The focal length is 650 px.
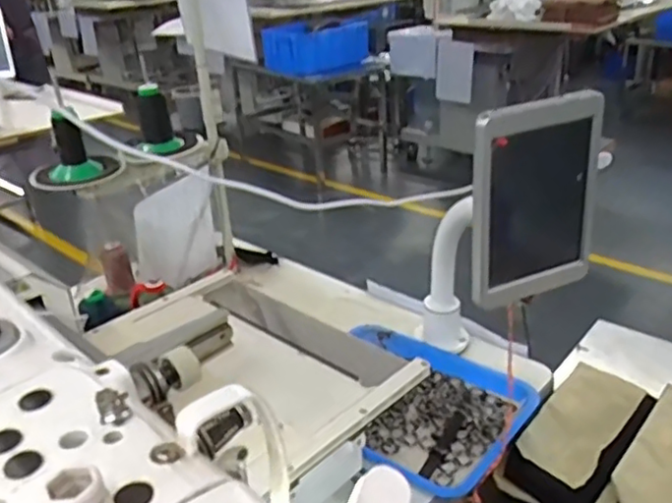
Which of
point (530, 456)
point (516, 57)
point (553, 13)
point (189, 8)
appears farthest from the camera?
point (516, 57)

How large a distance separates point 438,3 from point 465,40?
0.385 m

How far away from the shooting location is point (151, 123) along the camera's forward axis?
0.944m

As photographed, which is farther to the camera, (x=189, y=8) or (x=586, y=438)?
(x=189, y=8)

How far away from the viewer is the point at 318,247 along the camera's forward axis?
2.640 m

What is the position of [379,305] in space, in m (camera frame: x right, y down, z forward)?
(0.067, 0.084, 1.007)

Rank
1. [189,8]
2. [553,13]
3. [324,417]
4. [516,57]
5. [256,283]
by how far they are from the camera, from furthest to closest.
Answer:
[516,57], [553,13], [256,283], [189,8], [324,417]

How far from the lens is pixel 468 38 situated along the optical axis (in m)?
2.401

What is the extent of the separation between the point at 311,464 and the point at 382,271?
1879 millimetres

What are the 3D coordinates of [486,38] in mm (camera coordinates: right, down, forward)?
(539, -762, 2314)

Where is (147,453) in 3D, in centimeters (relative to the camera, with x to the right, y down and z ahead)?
(-6.5, 7.0, 22.3)

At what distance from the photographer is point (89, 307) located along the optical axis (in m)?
0.908

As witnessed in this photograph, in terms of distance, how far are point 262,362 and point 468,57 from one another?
2.114 metres

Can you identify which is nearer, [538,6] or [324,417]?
[324,417]

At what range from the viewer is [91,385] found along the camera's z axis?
259mm

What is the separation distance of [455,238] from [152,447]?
24.67 inches

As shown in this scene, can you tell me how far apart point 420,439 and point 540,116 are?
1.264 feet

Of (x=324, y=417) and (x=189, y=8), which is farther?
(x=189, y=8)

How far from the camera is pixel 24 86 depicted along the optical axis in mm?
1954

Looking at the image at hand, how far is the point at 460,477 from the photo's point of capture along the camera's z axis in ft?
2.270

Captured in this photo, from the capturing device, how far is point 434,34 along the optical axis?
8.462ft

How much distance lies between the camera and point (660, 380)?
3.435 ft

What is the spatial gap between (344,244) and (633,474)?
1912mm
